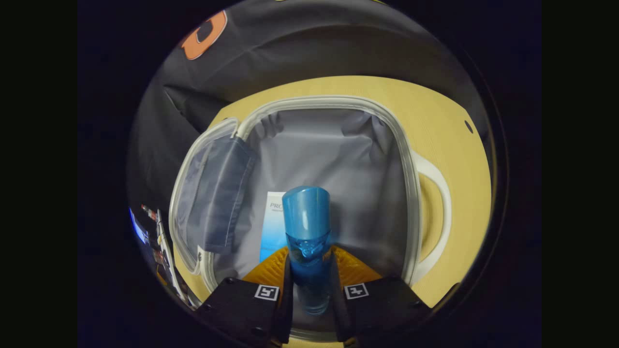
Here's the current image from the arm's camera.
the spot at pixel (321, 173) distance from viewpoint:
21.5 cm.
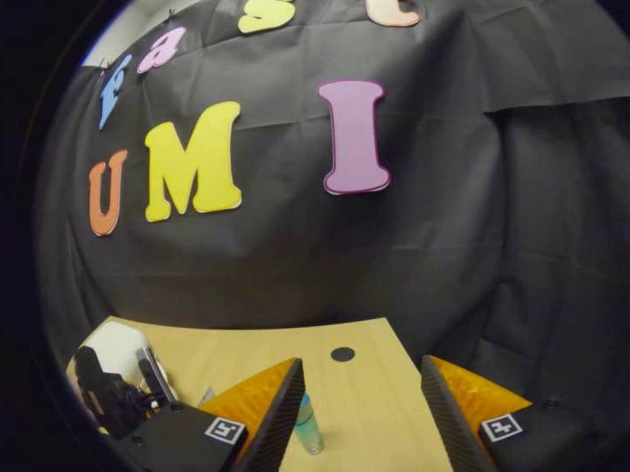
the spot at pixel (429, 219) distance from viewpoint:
72.8 cm.
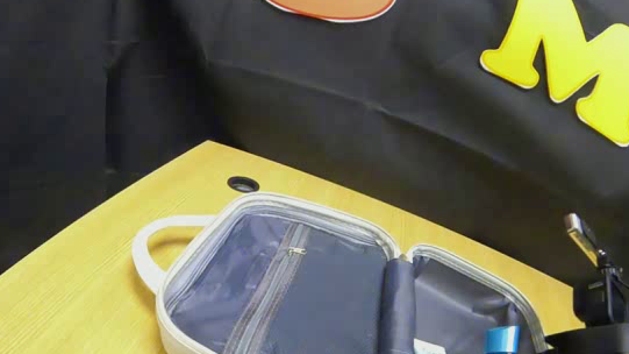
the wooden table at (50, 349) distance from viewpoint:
20.8 cm.
